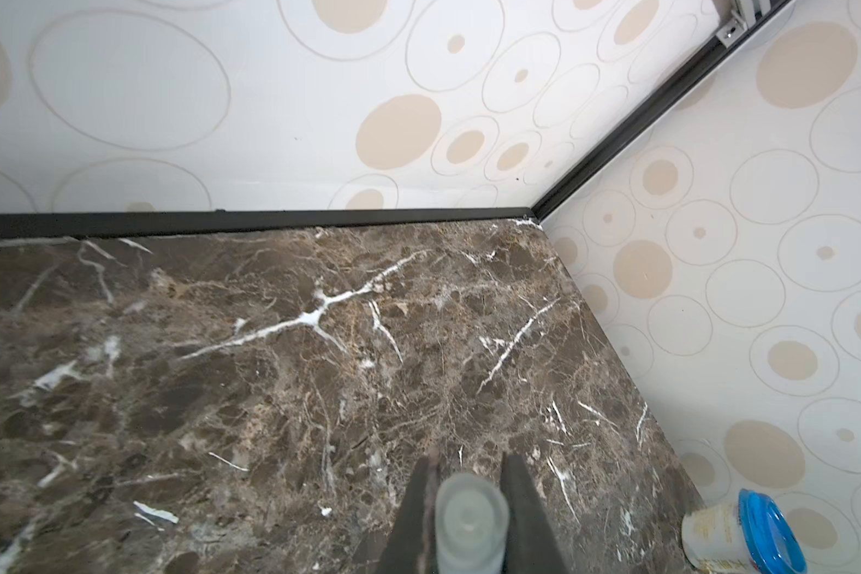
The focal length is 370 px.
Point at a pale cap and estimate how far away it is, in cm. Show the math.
Pixel: (471, 530)
Edge pixels: (435, 521), (508, 521)
Span in pixels = 508 - 435 = 73 px
Real span ≈ 1.4 cm
Distance from the camera = focal length · real span / span in pixels = 370 · 1.4 / 73 = 7.1 cm
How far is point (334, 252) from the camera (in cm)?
40.0
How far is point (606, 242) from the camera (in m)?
0.726
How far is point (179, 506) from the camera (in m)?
0.231
